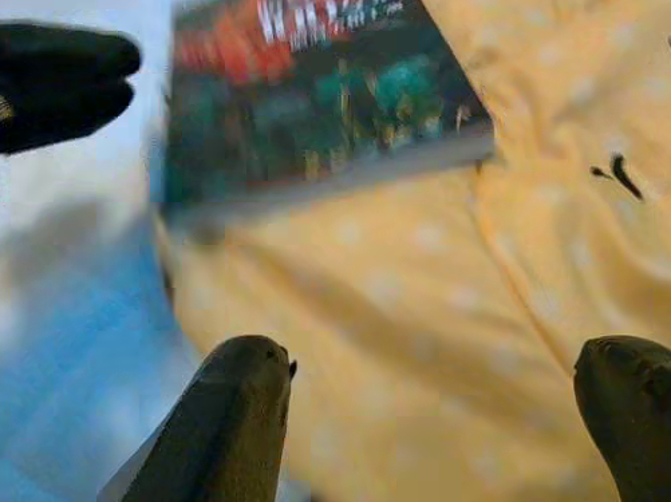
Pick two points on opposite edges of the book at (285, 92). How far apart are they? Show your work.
True size ≈ 14.1 cm
Opposite edges: (168, 122), (450, 51)
Apparent size = √((450 - 168)² + (122 - 51)²) = 291 px
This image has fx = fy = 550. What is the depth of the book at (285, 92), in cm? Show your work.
Distance = focal length · true size / apparent size = 550 · 14.1 / 291 = 26.6 cm
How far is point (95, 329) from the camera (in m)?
0.255
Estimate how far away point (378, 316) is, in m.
0.208
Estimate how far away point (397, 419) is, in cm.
20.3
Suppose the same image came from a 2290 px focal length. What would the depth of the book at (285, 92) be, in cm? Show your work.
Distance = focal length · true size / apparent size = 2290 · 14.1 / 291 = 111.0 cm
